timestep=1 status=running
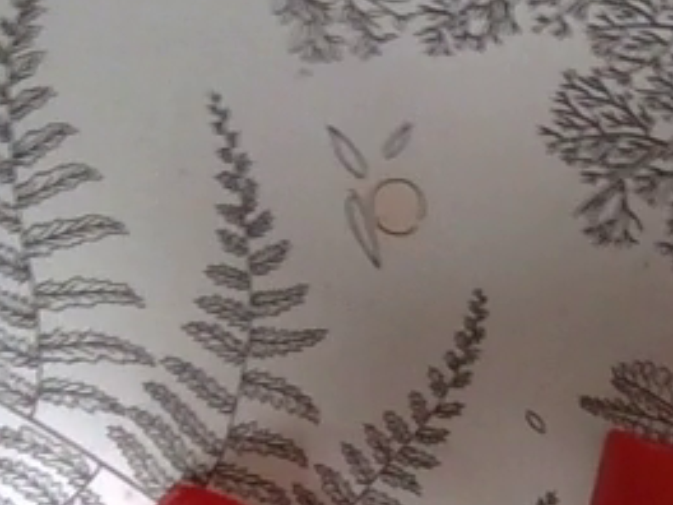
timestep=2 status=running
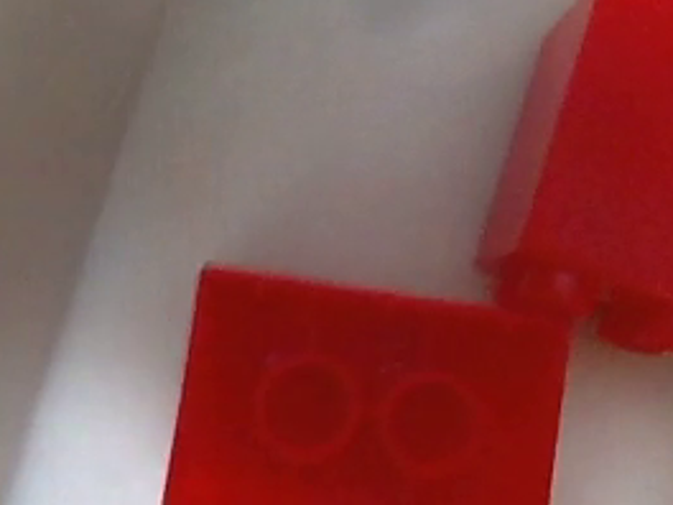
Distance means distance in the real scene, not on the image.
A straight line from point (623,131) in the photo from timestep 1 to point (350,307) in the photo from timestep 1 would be 4.2cm long.
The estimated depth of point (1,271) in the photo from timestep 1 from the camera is 13.4cm.
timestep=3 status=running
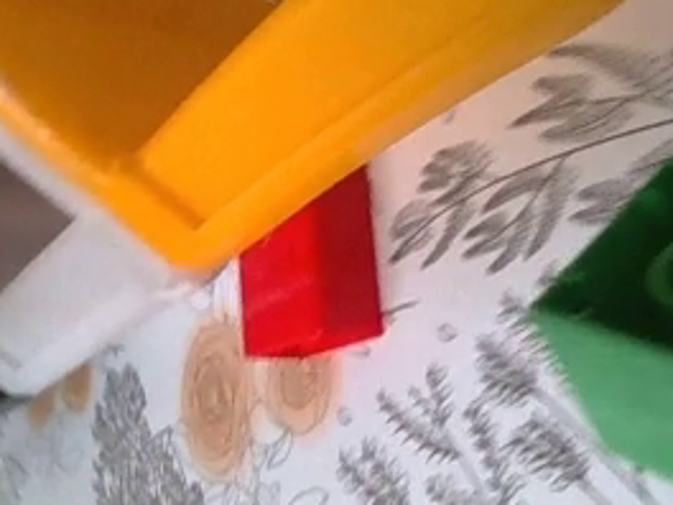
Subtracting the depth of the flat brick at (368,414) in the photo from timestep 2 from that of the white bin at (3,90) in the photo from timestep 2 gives -2.4cm.
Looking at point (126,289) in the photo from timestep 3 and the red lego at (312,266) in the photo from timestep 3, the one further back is point (126,289) in the photo from timestep 3.
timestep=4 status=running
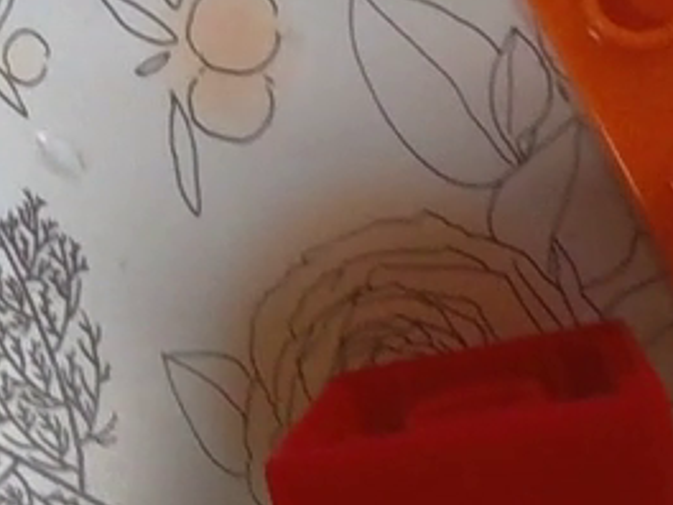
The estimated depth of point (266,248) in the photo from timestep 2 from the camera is 15.1cm.
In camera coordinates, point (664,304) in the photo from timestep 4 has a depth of 10.3cm.
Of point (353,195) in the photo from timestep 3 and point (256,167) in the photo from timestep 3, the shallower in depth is point (256,167) in the photo from timestep 3.
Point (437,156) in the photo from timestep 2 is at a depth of 15.3cm.
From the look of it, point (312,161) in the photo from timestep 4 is 10.8cm from the camera.
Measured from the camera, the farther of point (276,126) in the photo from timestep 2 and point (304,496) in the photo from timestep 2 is point (276,126) in the photo from timestep 2.
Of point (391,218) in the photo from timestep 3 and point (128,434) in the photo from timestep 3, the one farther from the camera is point (128,434) in the photo from timestep 3.
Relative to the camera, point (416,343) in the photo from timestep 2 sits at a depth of 12.0cm.
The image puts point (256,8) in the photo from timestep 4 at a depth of 10.7cm.
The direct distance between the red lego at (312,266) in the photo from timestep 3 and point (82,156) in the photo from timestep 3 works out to 5.0cm.
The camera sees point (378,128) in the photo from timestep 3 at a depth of 15.8cm.
